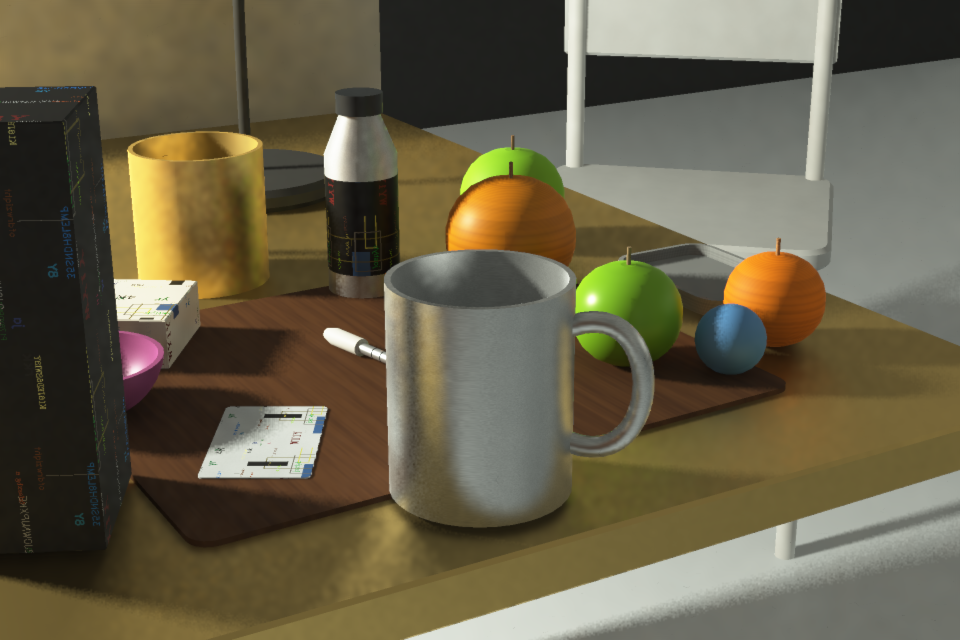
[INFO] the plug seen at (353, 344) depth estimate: 33 inches
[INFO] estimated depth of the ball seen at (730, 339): 31 inches
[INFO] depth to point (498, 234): 35 inches
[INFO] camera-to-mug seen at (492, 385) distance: 25 inches
